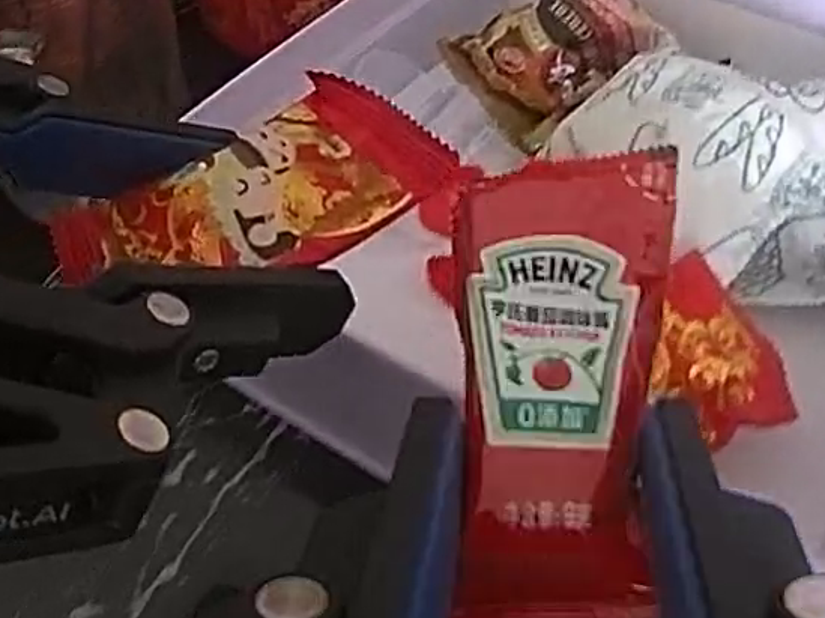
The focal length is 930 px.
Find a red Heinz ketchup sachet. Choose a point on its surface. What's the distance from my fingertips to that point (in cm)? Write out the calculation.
Where the fingertips would meet: pixel (553, 436), depth: about 12.9 cm
Red Heinz ketchup sachet: pixel (559, 250), depth: about 13.7 cm
Ahead = object depth - fingertip depth = 13.7 - 12.9 = 0.8 cm
Right of the fingertips: about 0.1 cm
Down from the fingertips: about -2.6 cm
Total distance = sqrt(ahead^2 + right^2 + down^2) = sqrt(0.8^2 + 0.1^2 + (-2.6)^2) = 2.7 cm
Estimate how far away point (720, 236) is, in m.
0.253
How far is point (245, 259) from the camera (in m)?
0.166
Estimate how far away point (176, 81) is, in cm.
31.6
